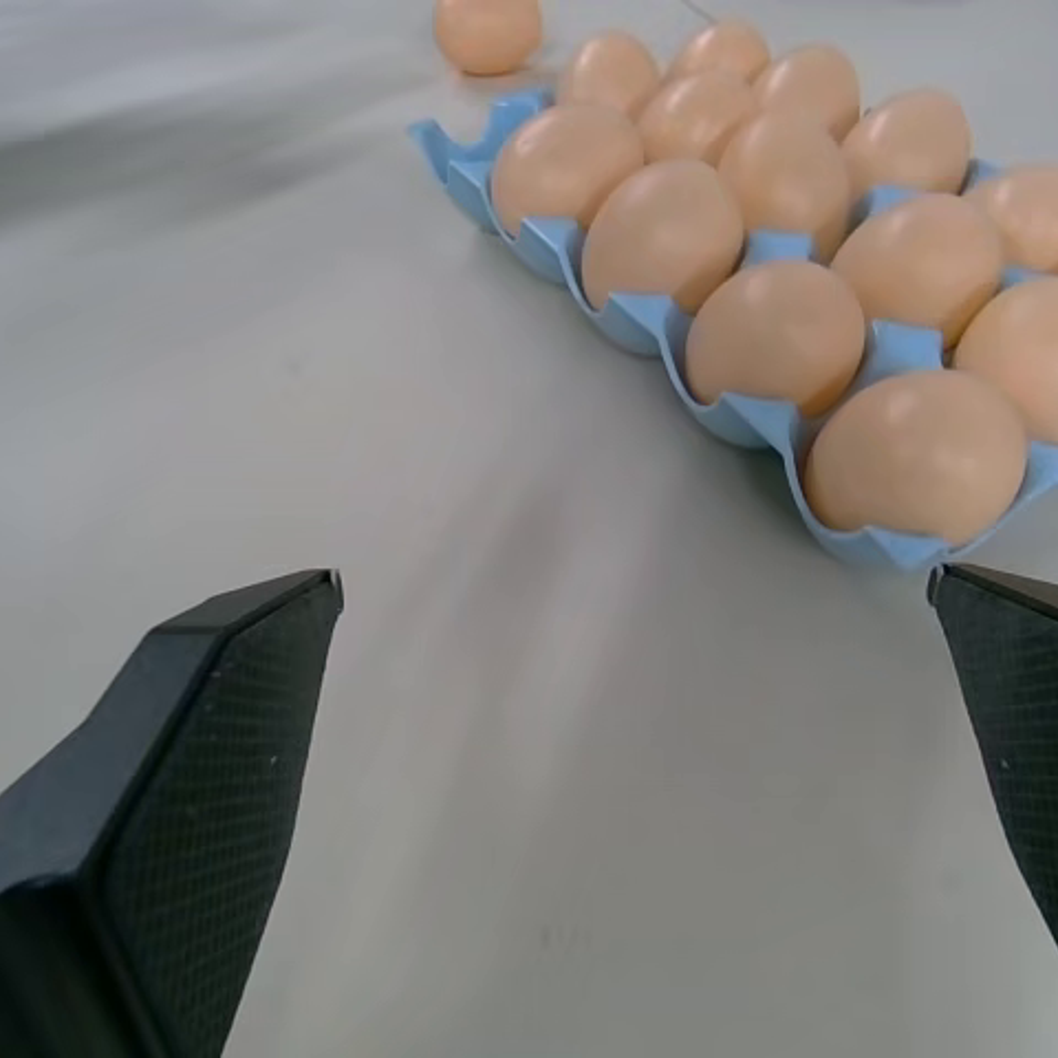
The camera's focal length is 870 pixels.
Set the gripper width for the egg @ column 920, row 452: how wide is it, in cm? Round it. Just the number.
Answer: 4
